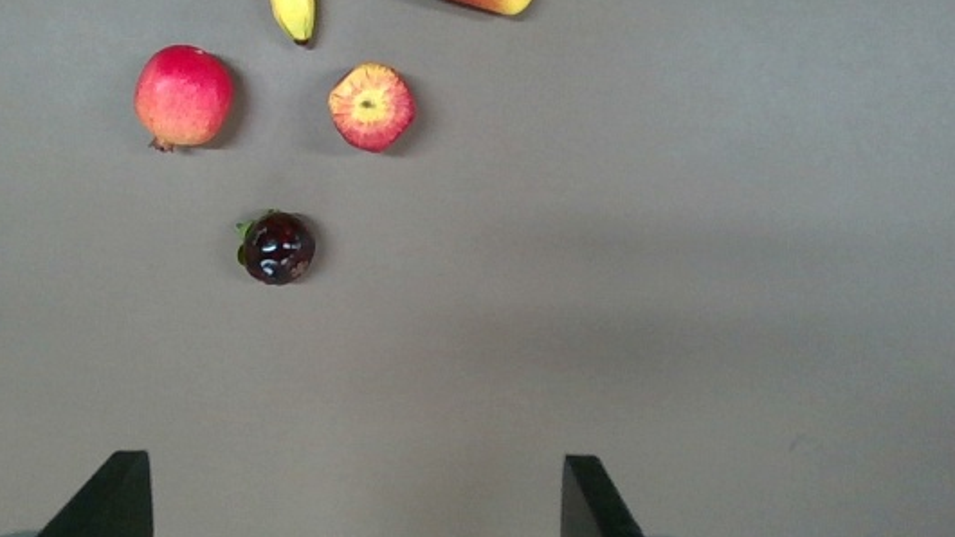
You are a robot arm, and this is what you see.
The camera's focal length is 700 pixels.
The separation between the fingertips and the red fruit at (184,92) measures 17 in.
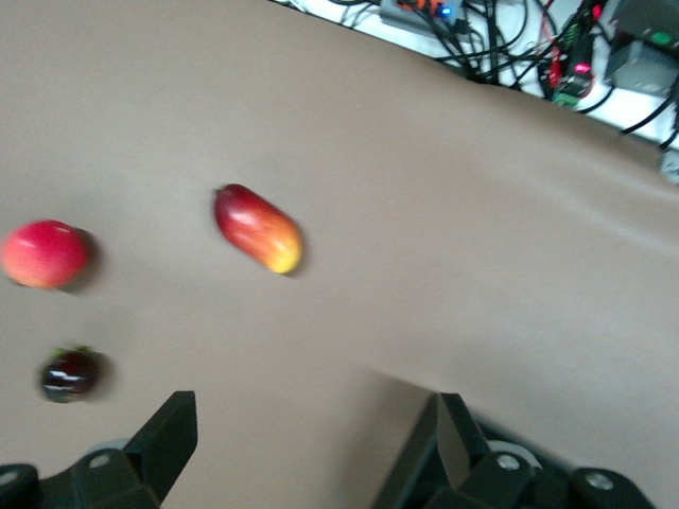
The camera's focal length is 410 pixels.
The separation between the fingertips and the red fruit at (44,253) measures 17 in.
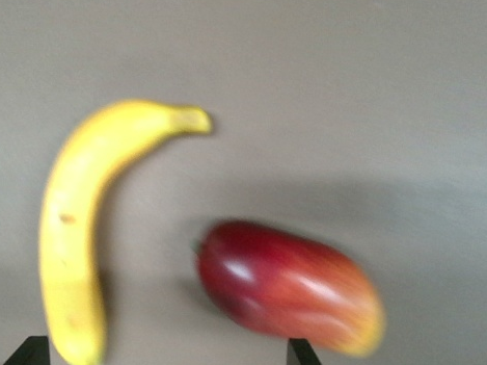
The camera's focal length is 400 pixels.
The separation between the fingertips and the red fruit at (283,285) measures 3 in.
